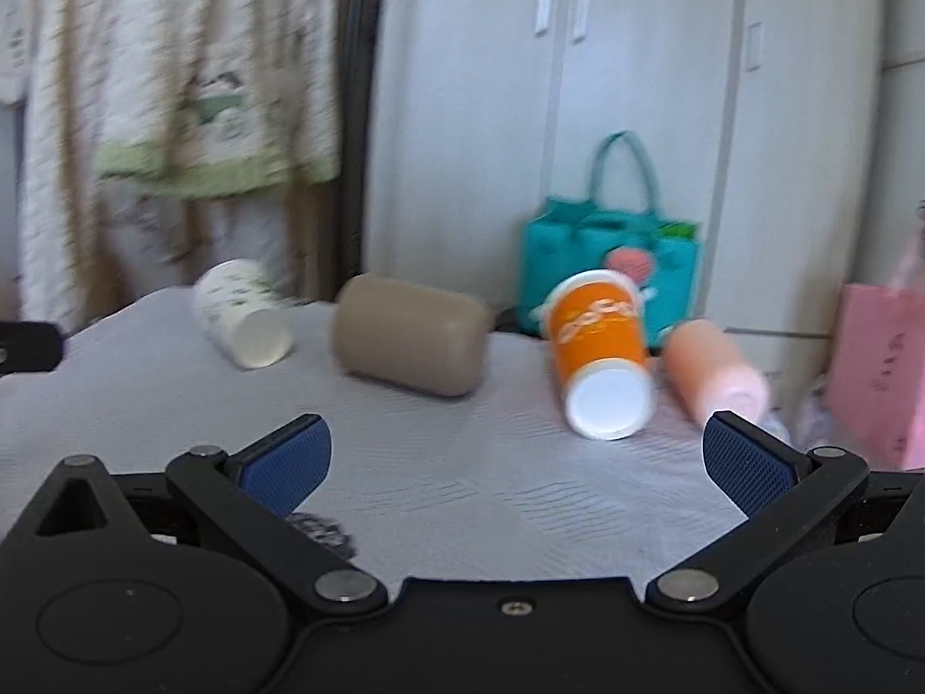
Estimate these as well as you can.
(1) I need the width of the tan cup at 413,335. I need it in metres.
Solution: 0.080 m
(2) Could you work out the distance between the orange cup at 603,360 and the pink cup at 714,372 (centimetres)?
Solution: 9.1 cm
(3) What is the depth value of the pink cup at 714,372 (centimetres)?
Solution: 41.0 cm
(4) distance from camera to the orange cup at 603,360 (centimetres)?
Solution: 39.1 cm
